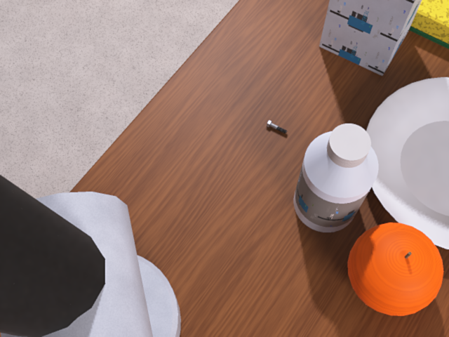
1. Say the depth of the bottle seen at x=335, y=178. [millimeters]
424 mm
2. Is point x=109, y=266 nearer to the camera than point x=432, y=213, or the other way round?
Point x=109, y=266
3. Which of these is closer to the viewer: point x=400, y=102 or point x=320, y=172?
Point x=320, y=172
4. Which is closest to the camera between point x=337, y=217 and point x=85, y=70?
Point x=337, y=217
5. i need the depth for point x=434, y=237
[millimeters]
485 mm
6. How long would a straight line from the bottle seen at x=335, y=178 to point x=109, y=266 be in millimeters?
186 mm
